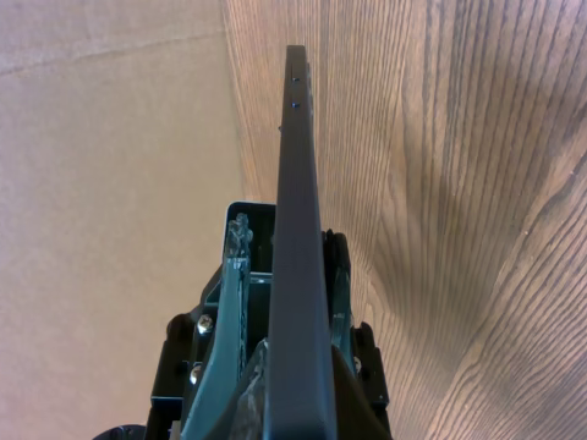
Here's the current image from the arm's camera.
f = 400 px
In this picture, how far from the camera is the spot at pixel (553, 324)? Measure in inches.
11.2
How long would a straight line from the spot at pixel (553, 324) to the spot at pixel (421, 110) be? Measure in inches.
7.4
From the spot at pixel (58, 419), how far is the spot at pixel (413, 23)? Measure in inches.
27.7
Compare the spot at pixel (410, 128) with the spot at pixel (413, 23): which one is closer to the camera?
spot at pixel (413, 23)
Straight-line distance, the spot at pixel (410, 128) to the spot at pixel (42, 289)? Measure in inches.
17.9
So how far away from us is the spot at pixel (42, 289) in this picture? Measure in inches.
19.0
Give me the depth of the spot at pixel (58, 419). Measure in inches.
23.9
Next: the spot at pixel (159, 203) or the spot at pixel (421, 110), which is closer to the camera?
spot at pixel (421, 110)
